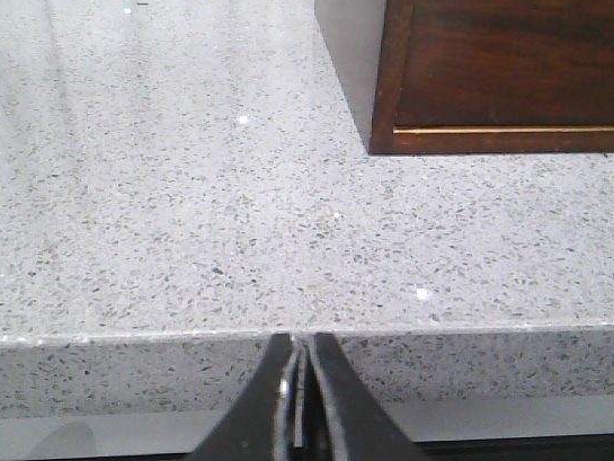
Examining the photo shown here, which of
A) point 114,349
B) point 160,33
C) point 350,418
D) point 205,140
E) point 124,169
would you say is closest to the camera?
point 350,418

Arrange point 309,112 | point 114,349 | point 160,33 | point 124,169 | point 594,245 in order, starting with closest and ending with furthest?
point 114,349
point 594,245
point 124,169
point 309,112
point 160,33

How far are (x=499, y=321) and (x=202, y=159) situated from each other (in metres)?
0.16

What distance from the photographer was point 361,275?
21.2 centimetres

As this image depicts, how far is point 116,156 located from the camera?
276mm

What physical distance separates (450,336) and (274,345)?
0.11 metres

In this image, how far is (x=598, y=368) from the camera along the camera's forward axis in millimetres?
206

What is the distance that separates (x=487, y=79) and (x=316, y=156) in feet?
0.30

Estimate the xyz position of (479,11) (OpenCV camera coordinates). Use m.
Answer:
(0.077, -0.098, 0.249)

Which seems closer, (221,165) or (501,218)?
(501,218)

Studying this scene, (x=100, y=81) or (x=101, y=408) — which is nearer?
(x=101, y=408)

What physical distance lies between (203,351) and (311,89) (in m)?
0.21

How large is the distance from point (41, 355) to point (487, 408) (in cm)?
16.0

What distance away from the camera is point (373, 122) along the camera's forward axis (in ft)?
0.91

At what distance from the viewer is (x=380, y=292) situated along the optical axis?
0.674ft

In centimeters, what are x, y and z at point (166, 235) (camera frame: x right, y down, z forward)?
(-5.8, 0.2, 22.8)

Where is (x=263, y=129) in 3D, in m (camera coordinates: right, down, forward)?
(-0.024, -0.056, 0.303)

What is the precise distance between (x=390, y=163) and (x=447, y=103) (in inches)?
1.61

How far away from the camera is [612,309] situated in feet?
0.66

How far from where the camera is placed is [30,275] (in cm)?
20.6

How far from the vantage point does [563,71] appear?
269mm

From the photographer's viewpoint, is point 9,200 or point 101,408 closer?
point 101,408

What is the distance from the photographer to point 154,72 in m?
0.36
